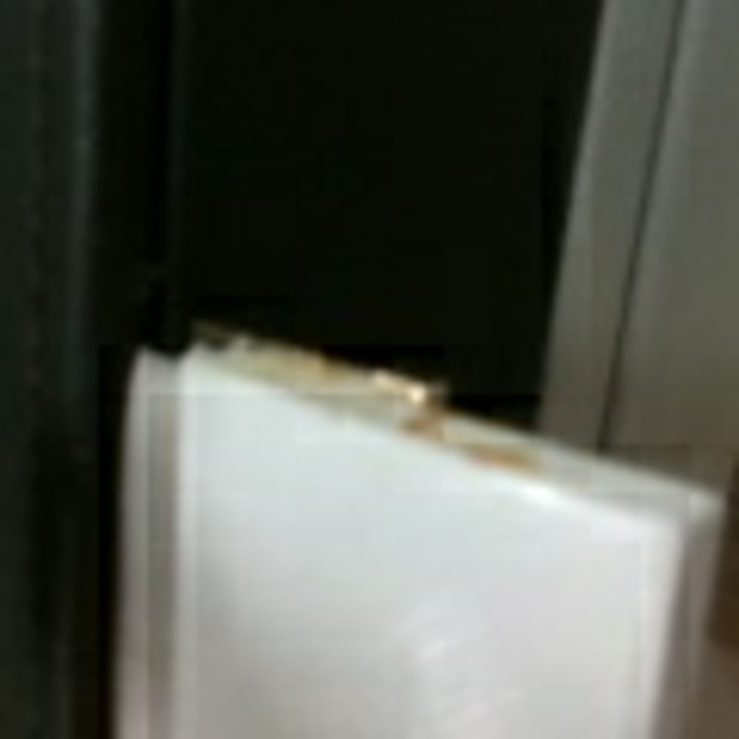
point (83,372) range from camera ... 0.064 m.
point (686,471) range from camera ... 0.104 m.
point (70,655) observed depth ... 0.070 m.
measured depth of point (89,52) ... 0.059 m.
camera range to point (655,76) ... 0.085 m.
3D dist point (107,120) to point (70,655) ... 0.038 m.
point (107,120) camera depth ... 0.060 m.
